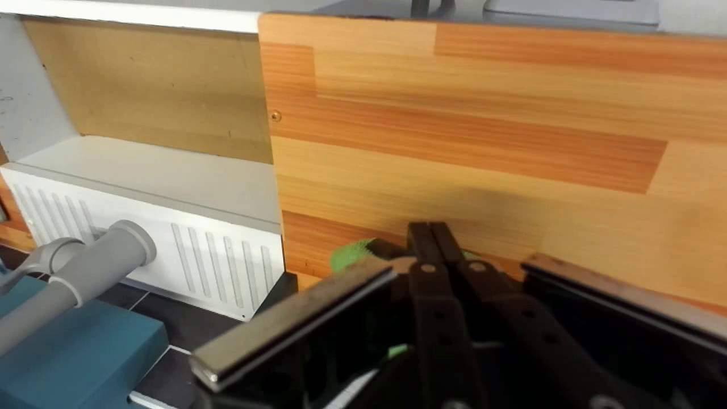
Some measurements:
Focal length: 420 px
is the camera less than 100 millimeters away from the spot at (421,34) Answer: No
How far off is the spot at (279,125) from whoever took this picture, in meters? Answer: 0.272 meters
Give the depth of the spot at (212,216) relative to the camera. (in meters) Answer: 0.339 meters
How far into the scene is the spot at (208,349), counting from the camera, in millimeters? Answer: 89 millimeters
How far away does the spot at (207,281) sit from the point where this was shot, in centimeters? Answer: 38.2 centimeters
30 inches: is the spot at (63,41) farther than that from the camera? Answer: No
